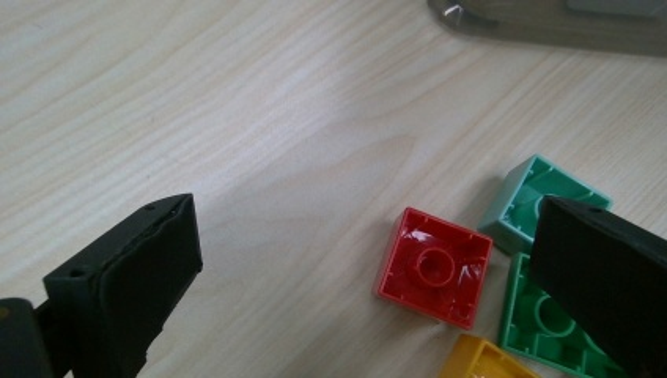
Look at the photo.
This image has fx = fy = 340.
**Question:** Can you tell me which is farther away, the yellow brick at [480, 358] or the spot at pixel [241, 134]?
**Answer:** the spot at pixel [241, 134]

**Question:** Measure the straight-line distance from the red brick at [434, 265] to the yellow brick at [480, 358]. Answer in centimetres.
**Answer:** 3.2cm

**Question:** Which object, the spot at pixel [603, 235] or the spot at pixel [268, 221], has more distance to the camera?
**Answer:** the spot at pixel [268, 221]

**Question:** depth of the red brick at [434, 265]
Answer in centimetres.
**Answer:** 11.8cm

